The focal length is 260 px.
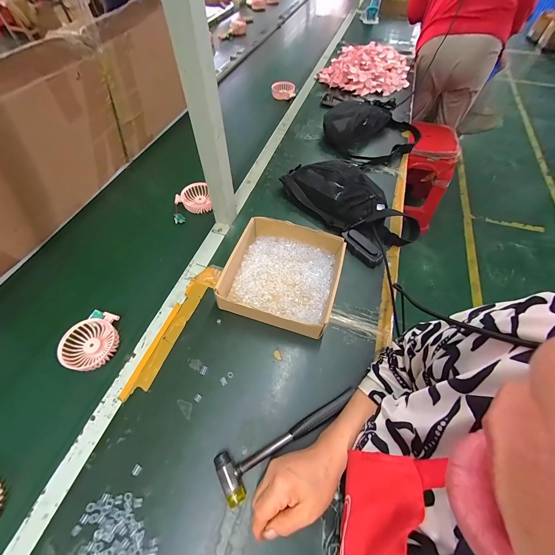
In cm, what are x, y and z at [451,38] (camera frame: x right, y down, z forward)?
(67.2, -92.1, 100.6)

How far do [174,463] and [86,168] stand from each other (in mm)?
648

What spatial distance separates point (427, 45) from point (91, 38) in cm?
122.6

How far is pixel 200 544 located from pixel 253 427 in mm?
143

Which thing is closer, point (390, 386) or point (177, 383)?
point (390, 386)

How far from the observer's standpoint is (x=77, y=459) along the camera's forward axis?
0.378 metres

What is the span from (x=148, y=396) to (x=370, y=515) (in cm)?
34.4

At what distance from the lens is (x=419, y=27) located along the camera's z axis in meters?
1.221

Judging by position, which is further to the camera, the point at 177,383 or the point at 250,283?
the point at 250,283

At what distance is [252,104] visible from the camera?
1.543m

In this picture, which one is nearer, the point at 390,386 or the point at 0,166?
the point at 390,386

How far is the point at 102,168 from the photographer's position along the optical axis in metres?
0.652

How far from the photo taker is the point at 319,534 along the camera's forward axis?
34.3 cm

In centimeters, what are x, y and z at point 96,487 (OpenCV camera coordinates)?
(-24.7, 28.7, 35.6)

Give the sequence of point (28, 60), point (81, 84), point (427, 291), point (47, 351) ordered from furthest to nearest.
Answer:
point (427, 291)
point (47, 351)
point (81, 84)
point (28, 60)

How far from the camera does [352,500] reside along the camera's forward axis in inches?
11.42

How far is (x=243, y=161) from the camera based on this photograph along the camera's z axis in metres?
1.822

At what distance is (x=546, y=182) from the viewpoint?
1.681m

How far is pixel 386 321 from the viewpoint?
51.0cm

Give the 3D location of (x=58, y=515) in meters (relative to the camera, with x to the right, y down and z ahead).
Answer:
(-0.284, 0.309, 0.338)

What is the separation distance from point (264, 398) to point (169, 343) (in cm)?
19.5

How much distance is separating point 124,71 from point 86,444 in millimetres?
755

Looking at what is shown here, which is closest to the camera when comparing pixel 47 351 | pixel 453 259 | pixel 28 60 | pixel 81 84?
pixel 28 60
